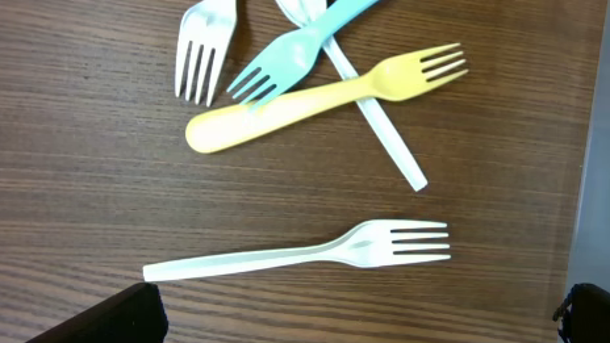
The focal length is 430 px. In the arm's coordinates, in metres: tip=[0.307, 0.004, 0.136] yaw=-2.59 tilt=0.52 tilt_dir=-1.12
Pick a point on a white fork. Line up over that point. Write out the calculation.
White fork: pixel (366, 249)
Going straight down, the gripper lands at: (351, 229)
Offset right in the picture ≈ 0.008 m
Offset up in the picture ≈ -0.011 m
Picture right, in the arm's axes = (cos(yaw), sin(yaw)) = (cos(-2.59), sin(-2.59)) = (-0.852, -0.524)
Picture up, in the arm's axes = (-sin(yaw), cos(yaw)) = (0.524, -0.852)
Move = offset right × picture right + offset up × picture up = 0.008 × (-0.852, -0.524) + (-0.011) × (0.524, -0.852) = (-0.013, 0.005) m
New position = tip + move = (0.307, 0.004) + (-0.013, 0.005) = (0.294, 0.009) m
Distance to move = √((-0.013)² + 0.005²) = 0.014 m
Lined up to begin with (within 0.02 m)? 0.014 < 0.02, so yes
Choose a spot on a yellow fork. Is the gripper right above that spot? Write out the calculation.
Yellow fork: pixel (226, 126)
Going straight down, the gripper lands at: (351, 229)
Offset right in the picture ≈ -0.069 m
Offset up in the picture ≈ 0.055 m
Picture right, in the arm's axes = (cos(yaw), sin(yaw)) = (cos(-2.59), sin(-2.59)) = (-0.852, -0.524)
Picture up, in the arm's axes = (-sin(yaw), cos(yaw)) = (0.524, -0.852)
Move = offset right × picture right + offset up × picture up = -0.069 × (-0.852, -0.524) + 0.055 × (0.524, -0.852) = (0.088, -0.011) m
New position = tip + move = (0.307, 0.004) + (0.088, -0.011) = (0.395, -0.007) m
Distance to move = √(0.088² + (-0.011)²) = 0.089 m
Lined up (within 0.02 m)? 0.089 ≥ 0.02, so no
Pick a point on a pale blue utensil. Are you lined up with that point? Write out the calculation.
Pale blue utensil: pixel (281, 65)
Going straight down, the gripper lands at: (351, 229)
Offset right in the picture ≈ -0.039 m
Offset up in the picture ≈ 0.089 m
Picture right, in the arm's axes = (cos(yaw), sin(yaw)) = (cos(-2.59), sin(-2.59)) = (-0.852, -0.524)
Picture up, in the arm's axes = (-sin(yaw), cos(yaw)) = (0.524, -0.852)
Move = offset right × picture right + offset up × picture up = -0.039 × (-0.852, -0.524) + 0.089 × (0.524, -0.852) = (0.080, -0.055) m
New position = tip + move = (0.307, 0.004) + (0.080, -0.055) = (0.387, -0.051) m
Distance to move = √(0.080² + (-0.055)²) = 0.097 m
Lined up (within 0.02 m)? 0.097 ≥ 0.02, so no
